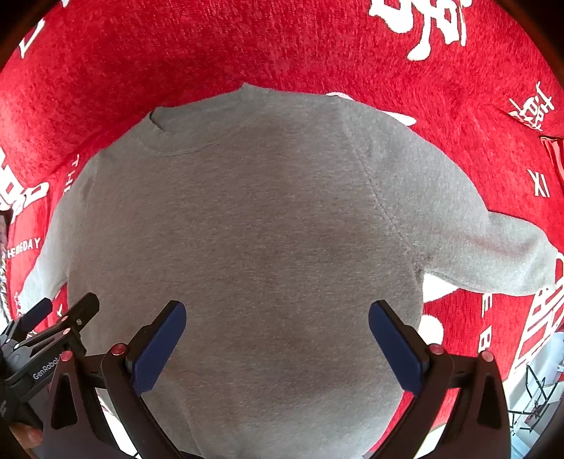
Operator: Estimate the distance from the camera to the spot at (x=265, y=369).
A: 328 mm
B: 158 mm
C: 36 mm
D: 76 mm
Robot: B
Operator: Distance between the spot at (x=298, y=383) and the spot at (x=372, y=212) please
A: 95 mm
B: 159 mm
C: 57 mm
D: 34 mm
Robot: B
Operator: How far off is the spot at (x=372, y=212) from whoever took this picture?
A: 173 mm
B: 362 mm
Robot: A
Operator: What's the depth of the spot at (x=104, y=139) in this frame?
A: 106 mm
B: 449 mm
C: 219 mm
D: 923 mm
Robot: C
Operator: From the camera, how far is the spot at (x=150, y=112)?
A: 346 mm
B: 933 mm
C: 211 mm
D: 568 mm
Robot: C
